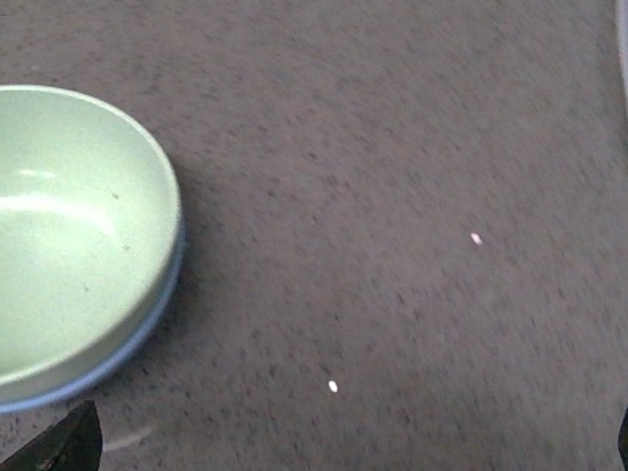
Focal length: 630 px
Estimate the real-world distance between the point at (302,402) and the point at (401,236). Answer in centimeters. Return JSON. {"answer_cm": 9.7}
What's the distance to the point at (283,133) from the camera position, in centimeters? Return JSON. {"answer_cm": 34.2}
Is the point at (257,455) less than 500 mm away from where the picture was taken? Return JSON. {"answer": true}
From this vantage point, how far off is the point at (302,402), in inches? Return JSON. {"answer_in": 10.7}
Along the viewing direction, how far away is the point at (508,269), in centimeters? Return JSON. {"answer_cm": 30.7}
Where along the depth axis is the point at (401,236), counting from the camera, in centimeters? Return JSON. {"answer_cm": 31.4}
